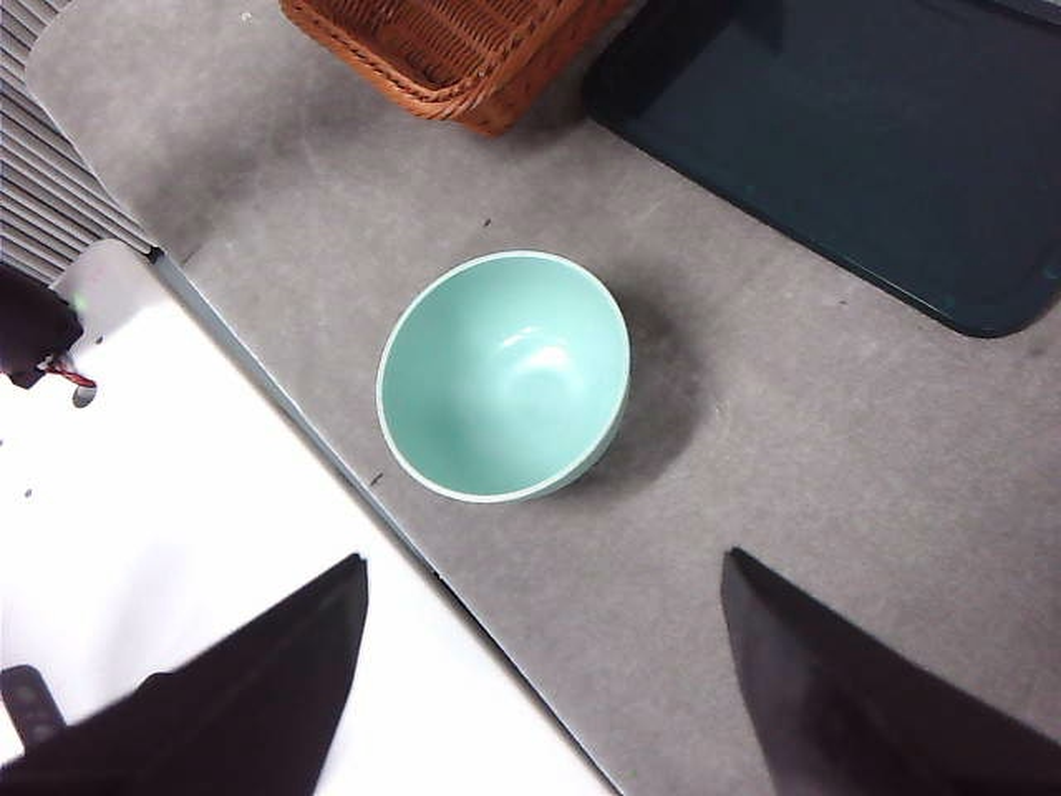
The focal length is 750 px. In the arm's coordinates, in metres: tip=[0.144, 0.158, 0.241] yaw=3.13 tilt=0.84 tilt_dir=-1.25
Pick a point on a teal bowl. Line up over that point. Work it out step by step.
Teal bowl: at (503, 380)
Spot straight below the gripper: (723, 668)
Offset right in the picture ≈ -0.098 m
Offset up in the picture ≈ 0.140 m
Picture right, in the arm's axes = (cos(yaw), sin(yaw)) = (cos(3.13), sin(3.13)) = (-1.000, 0.012)
Picture up, in the arm's axes = (-sin(yaw), cos(yaw)) = (-0.012, -1.000)
Move = offset right × picture right + offset up × picture up = -0.098 × (-1.000, 0.012) + 0.140 × (-0.012, -1.000) = (0.096, -0.141) m
Target = tip + move = (0.144, 0.158) + (0.096, -0.141) = (0.240, 0.017) m
Distance to move = √(0.096² + (-0.141)²) = 0.171 m
Lined up before the move (within 0.02 m)? 0.171 ≥ 0.02, so no
